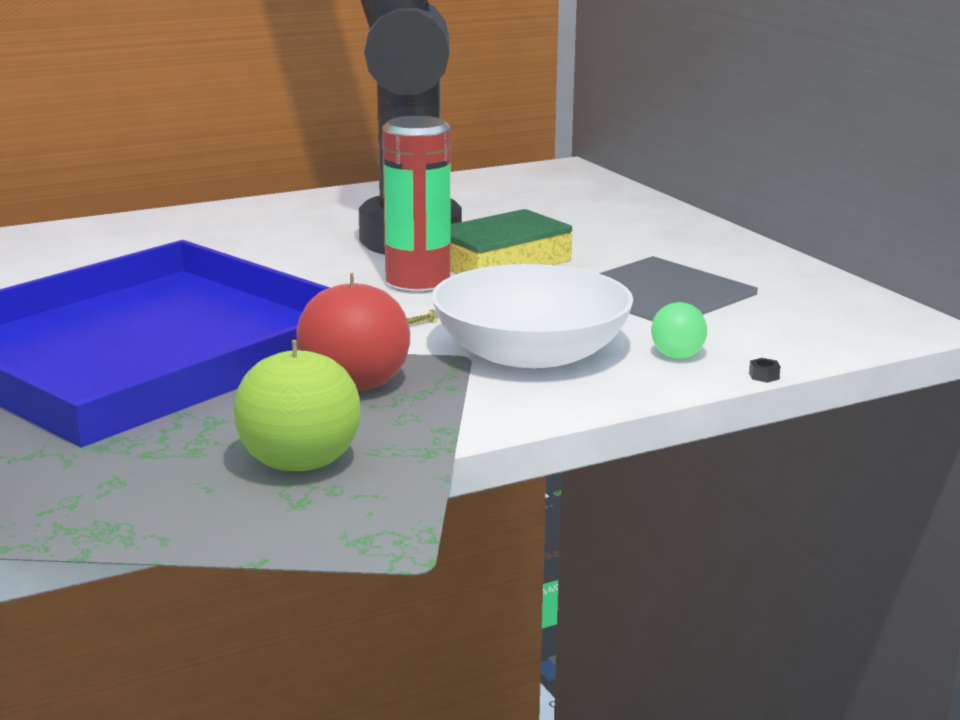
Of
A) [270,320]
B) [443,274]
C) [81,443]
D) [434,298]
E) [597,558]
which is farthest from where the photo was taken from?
[597,558]

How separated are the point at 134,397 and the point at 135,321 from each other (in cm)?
18.6

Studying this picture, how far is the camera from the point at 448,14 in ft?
4.942

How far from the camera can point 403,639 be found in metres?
1.771

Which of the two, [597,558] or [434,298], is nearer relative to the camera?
[434,298]

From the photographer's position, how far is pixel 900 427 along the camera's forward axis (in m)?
1.153

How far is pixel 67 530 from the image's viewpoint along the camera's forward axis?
2.495 ft

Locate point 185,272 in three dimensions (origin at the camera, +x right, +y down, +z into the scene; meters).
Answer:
(-0.243, -0.072, 1.156)

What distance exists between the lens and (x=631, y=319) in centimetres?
107.1

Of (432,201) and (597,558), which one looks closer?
(432,201)

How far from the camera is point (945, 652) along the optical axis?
1.150 metres

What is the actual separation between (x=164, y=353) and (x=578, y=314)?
0.301 metres

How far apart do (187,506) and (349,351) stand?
0.534ft

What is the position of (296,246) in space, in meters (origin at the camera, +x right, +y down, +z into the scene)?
(-0.162, -0.100, 1.236)

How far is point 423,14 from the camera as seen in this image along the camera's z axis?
1.137 m

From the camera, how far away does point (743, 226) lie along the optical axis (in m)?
1.297

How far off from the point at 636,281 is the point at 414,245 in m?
0.183
